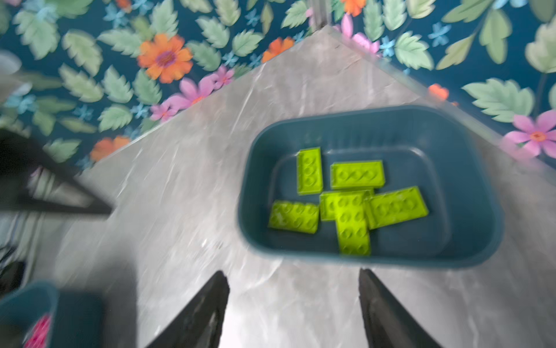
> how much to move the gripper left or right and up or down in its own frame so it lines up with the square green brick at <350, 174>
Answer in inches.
Go 3.3 in to the right and 1.5 in down.
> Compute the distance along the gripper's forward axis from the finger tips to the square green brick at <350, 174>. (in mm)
166 mm in the pointing direction.
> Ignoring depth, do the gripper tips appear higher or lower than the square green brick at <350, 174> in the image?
The gripper tips are lower in the image.
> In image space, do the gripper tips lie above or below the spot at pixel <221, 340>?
In the picture, the gripper tips are above the spot at pixel <221, 340>.
